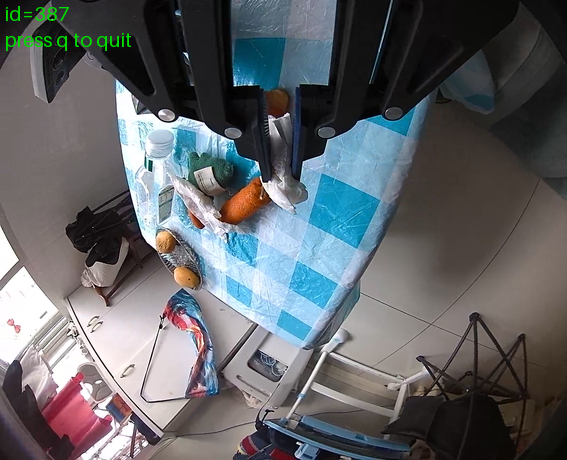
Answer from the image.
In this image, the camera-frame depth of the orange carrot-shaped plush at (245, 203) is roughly 0.221 metres.
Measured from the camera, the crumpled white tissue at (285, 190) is 0.120 metres away.
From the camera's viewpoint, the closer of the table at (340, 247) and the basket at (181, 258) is the table.
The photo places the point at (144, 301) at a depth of 1.149 metres.
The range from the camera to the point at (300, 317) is 0.310 metres.
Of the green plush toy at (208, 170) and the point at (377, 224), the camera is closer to the point at (377, 224).
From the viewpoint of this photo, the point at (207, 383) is 0.826 metres away.
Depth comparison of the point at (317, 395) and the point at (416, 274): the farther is the point at (317, 395).
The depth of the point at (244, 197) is 0.220 metres.
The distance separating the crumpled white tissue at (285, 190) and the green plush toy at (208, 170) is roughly 0.135 metres.
